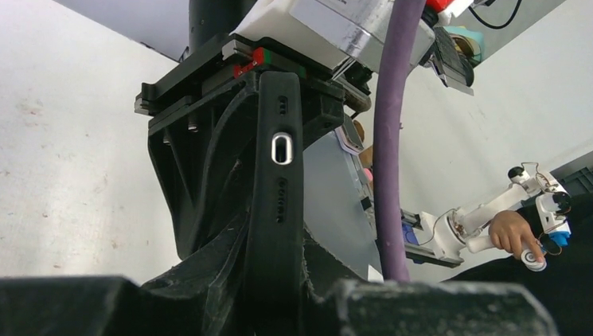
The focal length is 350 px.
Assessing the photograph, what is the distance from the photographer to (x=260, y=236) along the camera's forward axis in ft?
0.255

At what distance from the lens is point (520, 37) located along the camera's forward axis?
2254mm

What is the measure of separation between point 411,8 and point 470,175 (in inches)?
94.53

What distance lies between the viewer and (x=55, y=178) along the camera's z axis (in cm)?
40.6

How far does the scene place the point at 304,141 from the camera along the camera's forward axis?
0.615 ft

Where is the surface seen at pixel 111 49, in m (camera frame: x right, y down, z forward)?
(-0.329, -0.209, 0.601)

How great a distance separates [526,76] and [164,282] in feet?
8.608

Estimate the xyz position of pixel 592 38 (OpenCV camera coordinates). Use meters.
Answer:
(1.665, -0.727, 2.002)

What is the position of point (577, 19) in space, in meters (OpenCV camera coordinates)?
(1.640, -0.866, 2.078)

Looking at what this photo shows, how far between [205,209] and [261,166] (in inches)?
4.20

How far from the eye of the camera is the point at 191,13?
19.2 centimetres

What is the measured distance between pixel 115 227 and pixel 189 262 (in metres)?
0.400

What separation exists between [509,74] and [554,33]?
31.4 centimetres

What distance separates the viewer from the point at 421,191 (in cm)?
240.6

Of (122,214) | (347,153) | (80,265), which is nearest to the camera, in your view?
(80,265)

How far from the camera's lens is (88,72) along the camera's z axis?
0.536m

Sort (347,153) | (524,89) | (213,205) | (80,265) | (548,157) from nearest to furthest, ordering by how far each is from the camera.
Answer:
(213,205), (80,265), (347,153), (548,157), (524,89)

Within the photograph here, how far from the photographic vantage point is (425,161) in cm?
244.5

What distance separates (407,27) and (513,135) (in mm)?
2419

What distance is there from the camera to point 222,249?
9.7 centimetres

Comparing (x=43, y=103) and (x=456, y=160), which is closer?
(x=43, y=103)

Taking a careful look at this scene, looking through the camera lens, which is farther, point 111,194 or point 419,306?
point 111,194

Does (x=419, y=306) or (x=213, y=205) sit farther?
(x=213, y=205)
